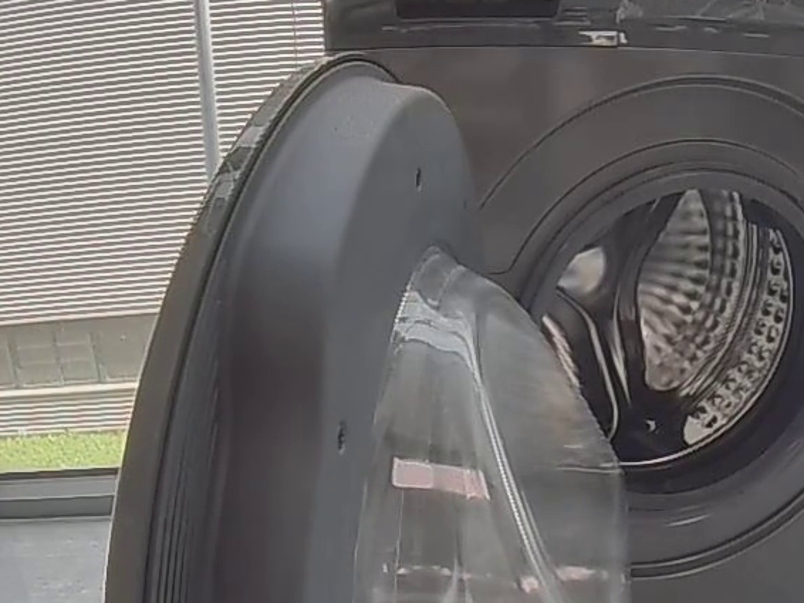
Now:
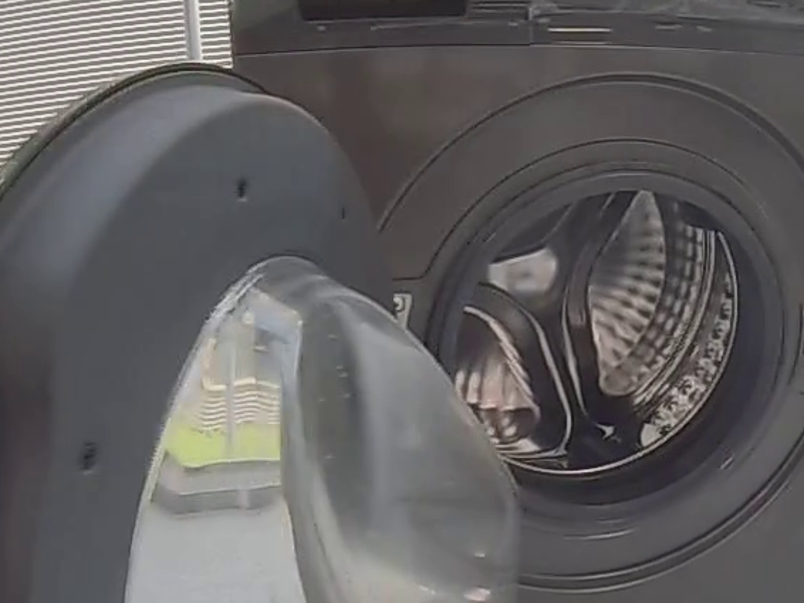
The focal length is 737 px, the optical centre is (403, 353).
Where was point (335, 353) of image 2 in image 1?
[496, 341]
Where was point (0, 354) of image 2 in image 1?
[268, 333]
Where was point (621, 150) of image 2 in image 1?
[696, 149]
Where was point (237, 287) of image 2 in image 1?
[415, 275]
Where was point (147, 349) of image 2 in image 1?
[371, 331]
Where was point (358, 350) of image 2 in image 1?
[509, 338]
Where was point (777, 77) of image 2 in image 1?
out of view
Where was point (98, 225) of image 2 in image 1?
[346, 207]
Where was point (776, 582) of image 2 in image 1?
out of view
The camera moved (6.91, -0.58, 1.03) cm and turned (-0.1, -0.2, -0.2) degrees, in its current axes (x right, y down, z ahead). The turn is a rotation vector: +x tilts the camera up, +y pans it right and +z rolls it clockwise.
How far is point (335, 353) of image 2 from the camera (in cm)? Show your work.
Same point in image 1: (496, 341)
Lens distortion: small
Without the rotation = (496, 341) rotated by (0.1, 0.2, 0.2) degrees = (499, 340)
Shift in x = 499 - 335 = 164 px
Pixels from centre = 499 - 403 = 96 px
Depth = (focal length * move right - pixels from centre * move ahead) / shift = (737 * 6.91 - 96 * 1.03) / 164 = (5092.67 - 98.88) / 164 = 4993.79 / 164 = 30.4 cm
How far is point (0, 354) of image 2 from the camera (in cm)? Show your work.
Same point in image 1: (268, 333)
Lens distortion: too large to triangulate
Depth ~ 17.3 cm
